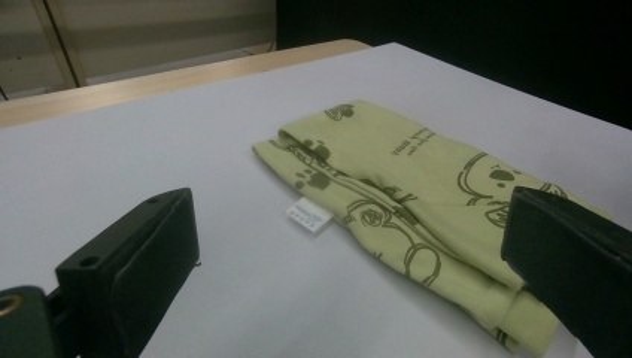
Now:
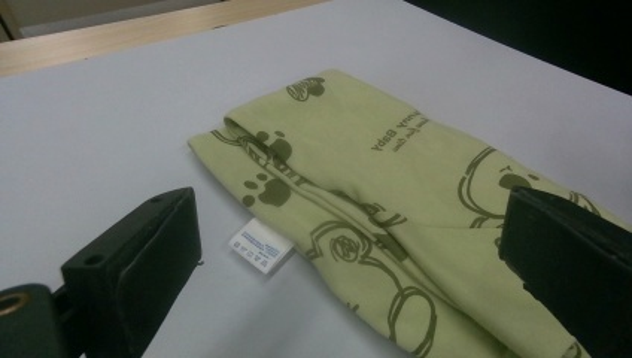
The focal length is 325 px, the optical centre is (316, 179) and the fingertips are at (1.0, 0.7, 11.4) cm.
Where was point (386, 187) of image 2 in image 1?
[402, 178]
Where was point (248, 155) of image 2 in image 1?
[296, 157]
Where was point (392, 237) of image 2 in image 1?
[407, 210]
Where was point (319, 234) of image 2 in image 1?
[353, 208]
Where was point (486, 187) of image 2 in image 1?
[479, 178]
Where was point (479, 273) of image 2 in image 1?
[474, 236]
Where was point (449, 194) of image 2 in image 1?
[450, 183]
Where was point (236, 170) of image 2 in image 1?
[289, 166]
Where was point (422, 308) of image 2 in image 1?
[429, 256]
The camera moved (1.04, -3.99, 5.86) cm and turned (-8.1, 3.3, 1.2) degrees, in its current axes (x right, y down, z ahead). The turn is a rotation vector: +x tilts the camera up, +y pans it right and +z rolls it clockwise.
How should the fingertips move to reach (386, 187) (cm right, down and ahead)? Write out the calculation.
Match in image 1: (402, 178)
Lens distortion: small
Without the rotation = (402, 178) rotated by (8.1, -3.3, -1.2) degrees = (383, 130)
Shift in y = 130 − 187 = -57 px
Pixels from centre = 130 − 179 = -49 px
Depth = (focal length × move down − pixels from centre × move ahead) / shift = (325 × (-3.99) − (-49) × 5.86) / (-57) = (-1296.75 − (-287.14)) / (-57) = -1009.61 / (-57) = 17.7 cm
Right of the camera = (x − centre x) × depth / focal length = (386 − 316) × 17.7 / 325 = 3.8 cm
Down from the camera = (y − centre y) × depth / focal length = (187 − 179) × 17.7 / 325 = 0.4 cm
Offset = (right, down, depth) − fingertips = (3.8, 0.4, 17.7) − (1.0, 0.7, 11.4) = (2.8, -0.3, 6.3) cm
Is that point where the fingertips would close? no
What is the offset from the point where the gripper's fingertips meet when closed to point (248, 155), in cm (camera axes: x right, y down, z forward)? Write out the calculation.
Match in image 1: (296, 157)
Lens distortion: small
Without the rotation = (296, 157) rotated by (8.1, -3.3, -1.2) degrees = (276, 110)
Shift in y = 110 − 155 = -45 px
Pixels from centre = 110 − 179 = -69 px
Depth = (focal length × move down − pixels from centre × move ahead) / shift = (325 × (-3.99) − (-69) × 5.86) / (-45) = (-1296.75 − (-404.34)) / (-45) = -892.41 / (-45) = 19.8 cm
Right of the camera = (x − centre x) × depth / focal length = (248 − 316) × 19.8 / 325 = -4.1 cm
Down from the camera = (y − centre y) × depth / focal length = (155 − 179) × 19.8 / 325 = -1.5 cm
Offset = (right, down, depth) − fingertips = (-4.1, -1.5, 19.8) − (1.0, 0.7, 11.4) = (-5.1, -2.2, 8.4) cm
Is that point where the fingertips would close? no
